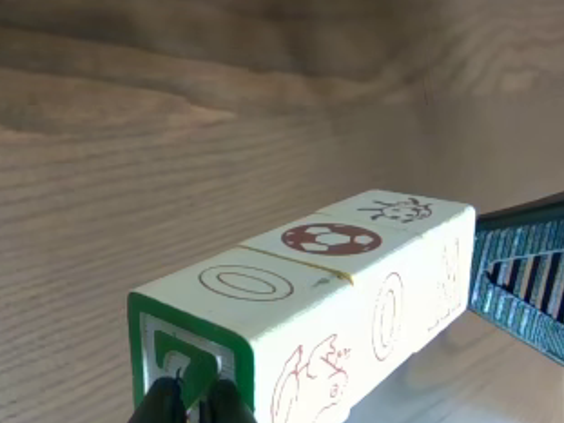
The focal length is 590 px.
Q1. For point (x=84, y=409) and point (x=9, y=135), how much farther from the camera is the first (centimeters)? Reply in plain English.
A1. Around 3.4 cm, I think.

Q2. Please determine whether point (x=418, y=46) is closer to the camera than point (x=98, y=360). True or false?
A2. False

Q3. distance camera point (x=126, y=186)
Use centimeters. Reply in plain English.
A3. I'd say 22.3 cm.

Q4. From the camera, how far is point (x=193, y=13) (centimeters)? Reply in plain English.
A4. Around 24.4 cm.

